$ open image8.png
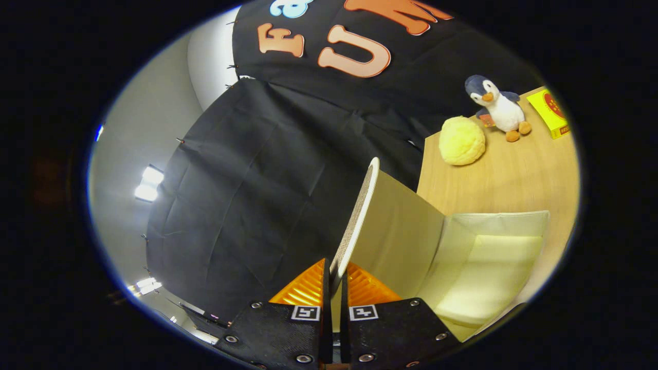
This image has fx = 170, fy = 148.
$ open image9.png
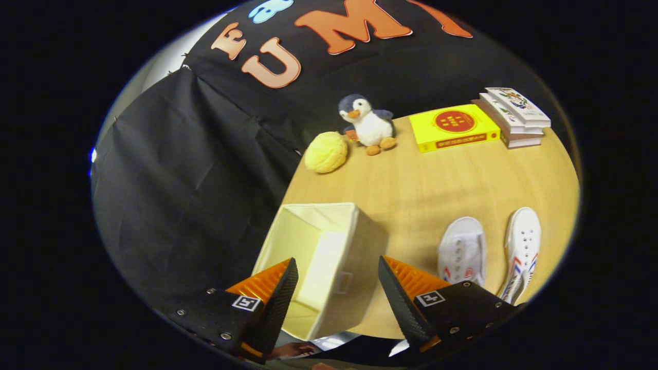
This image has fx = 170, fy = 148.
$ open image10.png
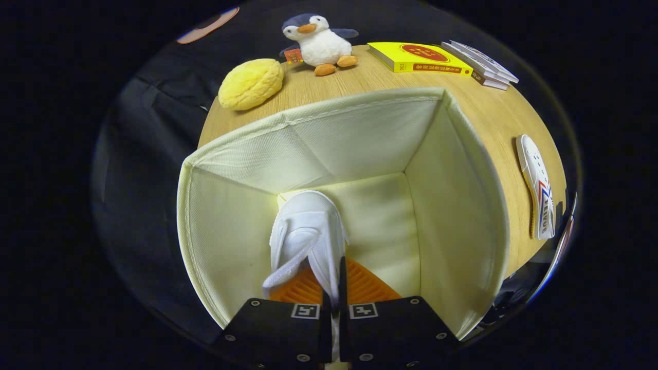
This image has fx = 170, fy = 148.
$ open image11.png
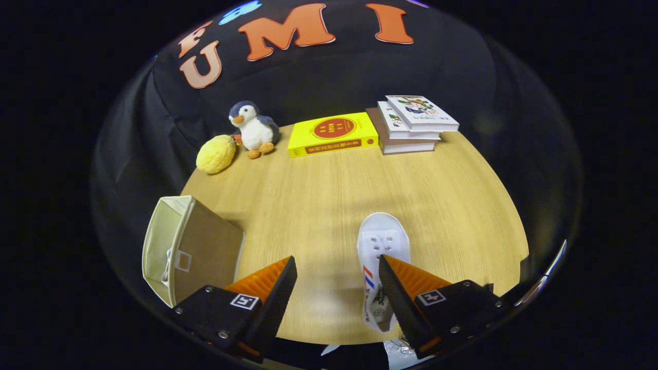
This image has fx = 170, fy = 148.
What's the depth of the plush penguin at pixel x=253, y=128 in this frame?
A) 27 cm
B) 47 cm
B
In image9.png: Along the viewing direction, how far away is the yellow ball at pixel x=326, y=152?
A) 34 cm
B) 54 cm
B
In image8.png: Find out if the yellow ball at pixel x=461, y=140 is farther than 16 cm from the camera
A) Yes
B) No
A
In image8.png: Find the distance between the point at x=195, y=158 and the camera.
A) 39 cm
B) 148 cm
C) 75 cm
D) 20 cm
C
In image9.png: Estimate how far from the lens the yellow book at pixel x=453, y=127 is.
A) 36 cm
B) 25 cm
A
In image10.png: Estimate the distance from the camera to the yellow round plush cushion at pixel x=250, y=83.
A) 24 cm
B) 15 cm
A
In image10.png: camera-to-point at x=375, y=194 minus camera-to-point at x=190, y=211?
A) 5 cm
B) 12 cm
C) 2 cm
B
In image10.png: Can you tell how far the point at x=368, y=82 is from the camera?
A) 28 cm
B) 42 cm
A
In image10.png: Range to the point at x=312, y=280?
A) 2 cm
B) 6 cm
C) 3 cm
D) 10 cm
D
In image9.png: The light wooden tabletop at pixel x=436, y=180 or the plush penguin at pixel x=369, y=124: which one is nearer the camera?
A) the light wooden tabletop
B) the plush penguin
A
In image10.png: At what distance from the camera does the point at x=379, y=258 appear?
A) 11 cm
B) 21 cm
B
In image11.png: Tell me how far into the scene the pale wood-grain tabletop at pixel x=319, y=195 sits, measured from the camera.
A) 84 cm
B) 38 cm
B
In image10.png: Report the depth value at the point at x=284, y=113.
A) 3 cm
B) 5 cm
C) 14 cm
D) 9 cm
D
